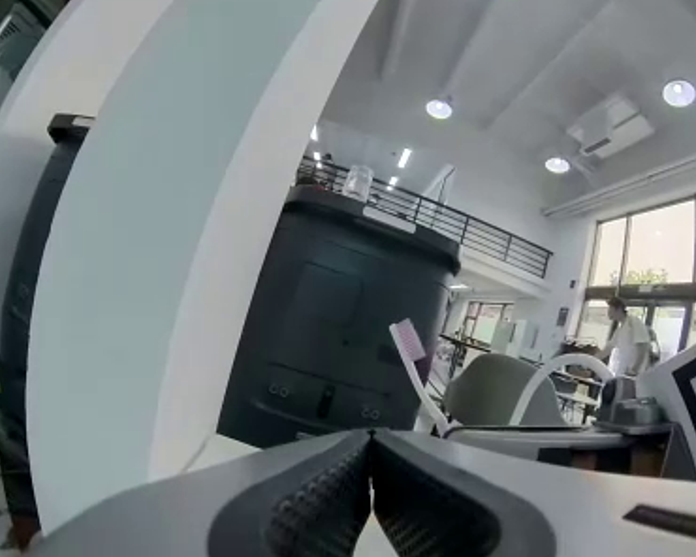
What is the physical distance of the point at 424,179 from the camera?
5.973 m

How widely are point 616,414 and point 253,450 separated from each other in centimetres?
49.9

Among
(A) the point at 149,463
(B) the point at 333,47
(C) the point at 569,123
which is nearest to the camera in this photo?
(A) the point at 149,463

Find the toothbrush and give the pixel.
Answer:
(414, 366)

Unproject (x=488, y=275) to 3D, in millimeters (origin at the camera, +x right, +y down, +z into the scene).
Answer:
(3150, -80, 5955)

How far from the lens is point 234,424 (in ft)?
2.054

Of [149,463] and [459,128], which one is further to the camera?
[459,128]

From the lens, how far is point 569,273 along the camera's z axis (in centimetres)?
529.4

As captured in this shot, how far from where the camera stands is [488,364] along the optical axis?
82.2 centimetres

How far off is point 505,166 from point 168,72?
22.889 feet

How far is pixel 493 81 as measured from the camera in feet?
14.076

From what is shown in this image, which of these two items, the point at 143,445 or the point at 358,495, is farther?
the point at 143,445

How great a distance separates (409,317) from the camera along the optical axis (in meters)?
0.693

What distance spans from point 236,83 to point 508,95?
611.7 centimetres

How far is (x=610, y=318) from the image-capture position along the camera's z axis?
399.3 cm

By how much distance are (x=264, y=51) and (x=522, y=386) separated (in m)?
0.943

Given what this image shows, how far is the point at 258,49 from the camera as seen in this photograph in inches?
10.60

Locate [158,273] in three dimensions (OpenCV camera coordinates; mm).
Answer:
(-185, -6, 253)
